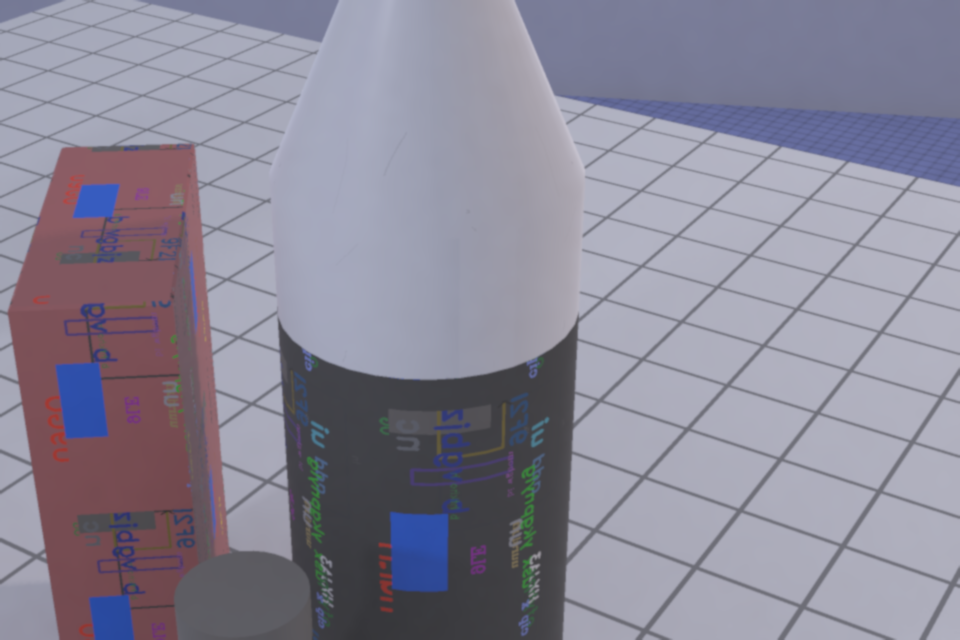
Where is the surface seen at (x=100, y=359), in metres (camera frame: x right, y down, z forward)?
(-0.092, 0.010, 0.370)

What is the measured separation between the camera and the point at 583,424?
2.007ft

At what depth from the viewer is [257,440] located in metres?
0.60

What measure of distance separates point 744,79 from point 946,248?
267.3 cm

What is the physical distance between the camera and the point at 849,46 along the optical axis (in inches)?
129.61

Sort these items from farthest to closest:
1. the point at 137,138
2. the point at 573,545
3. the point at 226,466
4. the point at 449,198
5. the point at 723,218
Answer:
1. the point at 137,138
2. the point at 723,218
3. the point at 226,466
4. the point at 573,545
5. the point at 449,198

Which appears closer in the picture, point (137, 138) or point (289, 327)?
point (289, 327)

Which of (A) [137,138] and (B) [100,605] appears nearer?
(B) [100,605]

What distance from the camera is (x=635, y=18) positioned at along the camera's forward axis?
130.89 inches

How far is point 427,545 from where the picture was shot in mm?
376

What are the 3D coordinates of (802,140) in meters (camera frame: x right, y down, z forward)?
(0.679, -0.378, 3.216)

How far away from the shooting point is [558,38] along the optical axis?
336.9 cm

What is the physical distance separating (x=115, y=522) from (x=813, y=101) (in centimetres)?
312.8

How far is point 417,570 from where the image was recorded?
0.38 metres

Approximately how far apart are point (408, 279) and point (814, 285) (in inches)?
16.38

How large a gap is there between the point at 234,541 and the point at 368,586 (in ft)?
0.55

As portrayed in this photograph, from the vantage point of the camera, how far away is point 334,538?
1.262 feet
